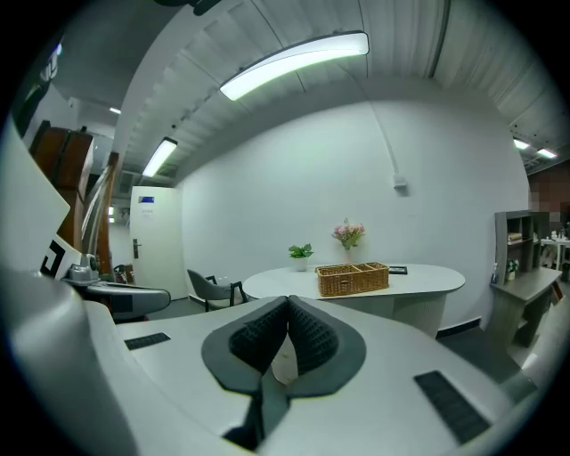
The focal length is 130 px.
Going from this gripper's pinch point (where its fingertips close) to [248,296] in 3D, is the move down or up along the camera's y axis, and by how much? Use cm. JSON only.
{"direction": "down", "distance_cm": 27.1}

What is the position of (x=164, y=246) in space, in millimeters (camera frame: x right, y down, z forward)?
(-2212, 299, 1911)

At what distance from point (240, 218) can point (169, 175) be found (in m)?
2.627

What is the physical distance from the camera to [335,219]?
3.491 ft

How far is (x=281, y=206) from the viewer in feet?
4.157

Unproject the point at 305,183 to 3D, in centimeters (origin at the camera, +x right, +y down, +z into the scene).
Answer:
(16.3, -42.0, 117.3)

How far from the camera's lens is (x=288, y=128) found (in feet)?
4.139

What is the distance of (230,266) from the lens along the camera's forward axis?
60.89 inches

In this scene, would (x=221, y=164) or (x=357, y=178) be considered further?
(x=221, y=164)

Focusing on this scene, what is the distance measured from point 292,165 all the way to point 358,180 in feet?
2.040

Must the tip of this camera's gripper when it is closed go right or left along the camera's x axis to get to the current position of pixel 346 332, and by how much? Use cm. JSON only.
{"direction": "right", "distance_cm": 3.9}

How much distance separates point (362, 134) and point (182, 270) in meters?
3.280

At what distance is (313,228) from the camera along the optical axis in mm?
1137

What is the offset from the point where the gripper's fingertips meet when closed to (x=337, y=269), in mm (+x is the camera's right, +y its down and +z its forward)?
(260, 148, 538)

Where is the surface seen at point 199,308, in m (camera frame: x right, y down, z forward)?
(-1.426, 1.283, 1.779)

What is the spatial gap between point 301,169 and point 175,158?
8.832 ft

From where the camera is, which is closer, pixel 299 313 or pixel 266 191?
pixel 299 313

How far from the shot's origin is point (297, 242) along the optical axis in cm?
119.5

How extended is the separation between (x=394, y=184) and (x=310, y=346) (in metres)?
1.197

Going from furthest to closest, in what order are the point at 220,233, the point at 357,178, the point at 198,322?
the point at 220,233, the point at 357,178, the point at 198,322

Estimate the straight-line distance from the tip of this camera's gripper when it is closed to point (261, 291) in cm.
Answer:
60.5

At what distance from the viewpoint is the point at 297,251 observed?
0.949 meters

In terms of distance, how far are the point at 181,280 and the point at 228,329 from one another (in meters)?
2.921

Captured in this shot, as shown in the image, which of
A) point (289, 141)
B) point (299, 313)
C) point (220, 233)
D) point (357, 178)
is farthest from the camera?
point (220, 233)

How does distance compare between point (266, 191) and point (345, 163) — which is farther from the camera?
point (266, 191)

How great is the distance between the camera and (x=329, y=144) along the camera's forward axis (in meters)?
1.083

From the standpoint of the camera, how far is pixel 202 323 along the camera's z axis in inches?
2.43
